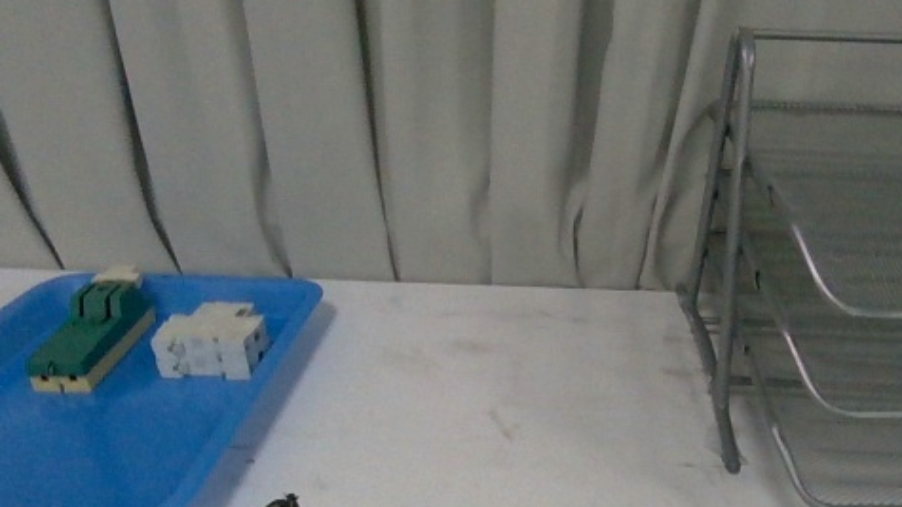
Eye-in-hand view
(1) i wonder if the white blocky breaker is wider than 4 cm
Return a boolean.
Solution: True
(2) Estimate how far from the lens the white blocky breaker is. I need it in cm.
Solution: 59.6
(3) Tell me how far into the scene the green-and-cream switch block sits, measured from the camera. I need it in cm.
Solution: 61.5
